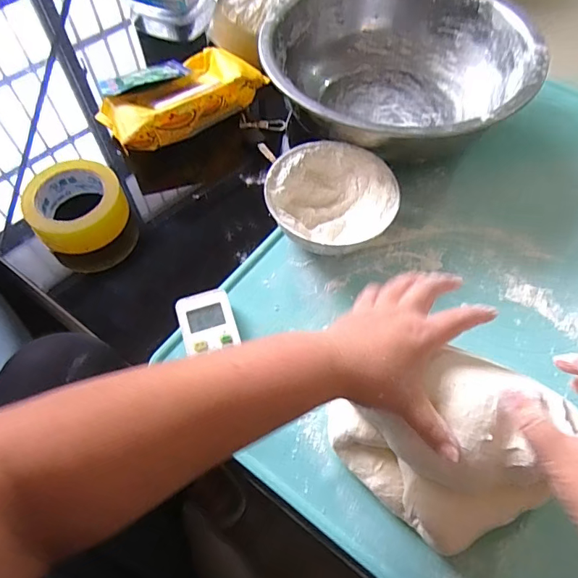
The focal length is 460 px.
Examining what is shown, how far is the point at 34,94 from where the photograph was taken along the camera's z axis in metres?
2.210

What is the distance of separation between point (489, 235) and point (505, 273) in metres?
0.053

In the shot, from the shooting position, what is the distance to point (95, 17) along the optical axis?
229.4 cm

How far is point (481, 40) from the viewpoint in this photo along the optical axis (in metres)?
0.643

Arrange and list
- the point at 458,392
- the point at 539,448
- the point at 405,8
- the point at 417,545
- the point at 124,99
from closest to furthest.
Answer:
the point at 539,448
the point at 458,392
the point at 417,545
the point at 124,99
the point at 405,8

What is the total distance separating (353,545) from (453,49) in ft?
2.208

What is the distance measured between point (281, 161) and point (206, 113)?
0.153 meters

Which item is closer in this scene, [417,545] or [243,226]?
[417,545]

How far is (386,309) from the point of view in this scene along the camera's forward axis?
1.191 ft

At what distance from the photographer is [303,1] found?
626 mm

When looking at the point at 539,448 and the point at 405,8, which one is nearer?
the point at 539,448

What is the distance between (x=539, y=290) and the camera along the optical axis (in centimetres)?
50.8

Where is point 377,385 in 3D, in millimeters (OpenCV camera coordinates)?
(59, 65, 306)

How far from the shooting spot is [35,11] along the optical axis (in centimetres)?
201.9

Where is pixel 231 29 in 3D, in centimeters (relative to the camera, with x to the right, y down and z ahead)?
(-8.4, -38.0, 67.0)

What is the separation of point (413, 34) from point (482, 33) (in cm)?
10.3

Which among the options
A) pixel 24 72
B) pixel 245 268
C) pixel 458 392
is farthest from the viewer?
pixel 24 72

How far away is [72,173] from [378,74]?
1.523 feet

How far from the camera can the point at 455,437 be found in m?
0.318

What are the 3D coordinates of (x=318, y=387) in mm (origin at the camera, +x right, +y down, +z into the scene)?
(19, 63, 293)

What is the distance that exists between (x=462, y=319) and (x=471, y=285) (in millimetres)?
189

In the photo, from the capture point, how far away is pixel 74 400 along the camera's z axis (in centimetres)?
24.1

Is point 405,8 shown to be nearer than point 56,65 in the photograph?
Yes
